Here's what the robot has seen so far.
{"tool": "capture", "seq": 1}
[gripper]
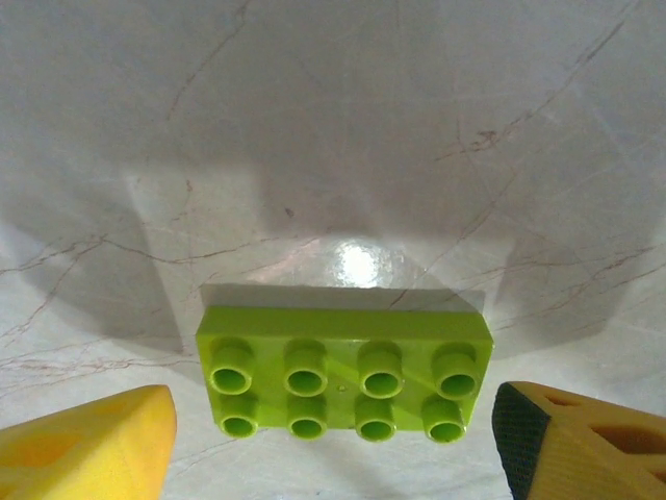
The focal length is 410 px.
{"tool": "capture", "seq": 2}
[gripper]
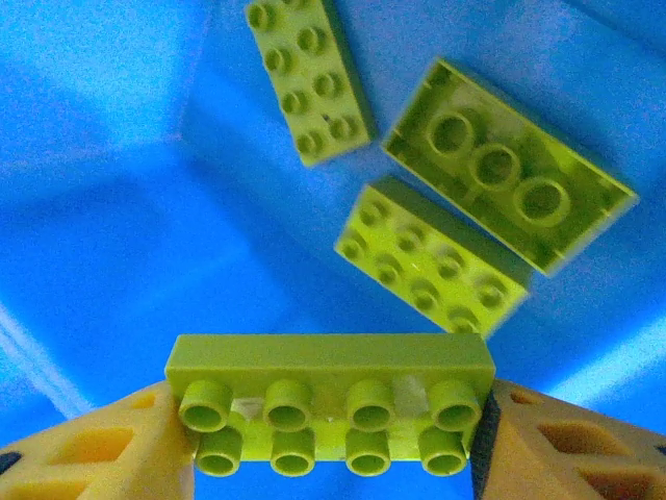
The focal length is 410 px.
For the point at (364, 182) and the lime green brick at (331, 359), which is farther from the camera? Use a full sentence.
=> As for the point at (364, 182) and the lime green brick at (331, 359), the farther away is the point at (364, 182).
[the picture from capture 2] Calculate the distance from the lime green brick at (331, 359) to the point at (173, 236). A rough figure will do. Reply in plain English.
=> Straight-line distance, the lime green brick at (331, 359) to the point at (173, 236): 11 cm.
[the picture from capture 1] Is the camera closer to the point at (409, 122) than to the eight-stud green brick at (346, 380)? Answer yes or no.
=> Yes
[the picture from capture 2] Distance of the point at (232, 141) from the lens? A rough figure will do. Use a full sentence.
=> The point at (232, 141) lies at roughly 19 cm from the camera.
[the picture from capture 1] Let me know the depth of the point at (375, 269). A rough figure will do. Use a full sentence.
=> The point at (375, 269) has a depth from the camera of 9 cm.
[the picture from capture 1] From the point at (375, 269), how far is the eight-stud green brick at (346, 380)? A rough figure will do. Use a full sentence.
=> distance from the point at (375, 269) to the eight-stud green brick at (346, 380) is roughly 3 cm
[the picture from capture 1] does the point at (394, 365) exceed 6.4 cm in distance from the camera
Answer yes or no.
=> Yes
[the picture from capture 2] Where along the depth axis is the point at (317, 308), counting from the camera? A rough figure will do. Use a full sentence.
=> The point at (317, 308) has a depth from the camera of 17 cm.
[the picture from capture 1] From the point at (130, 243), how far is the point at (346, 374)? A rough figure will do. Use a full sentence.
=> Measured point to point, the point at (130, 243) and the point at (346, 374) are 5 cm apart.
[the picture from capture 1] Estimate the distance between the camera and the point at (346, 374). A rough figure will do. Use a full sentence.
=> The range from the camera to the point at (346, 374) is 9 cm.
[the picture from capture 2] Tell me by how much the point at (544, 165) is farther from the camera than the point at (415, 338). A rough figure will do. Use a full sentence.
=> The difference in camera distance, the point at (544, 165) minus the point at (415, 338), is 3 cm.
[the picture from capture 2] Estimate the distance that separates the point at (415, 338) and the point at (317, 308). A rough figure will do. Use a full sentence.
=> The vector from the point at (415, 338) to the point at (317, 308) has a length of 9 cm.
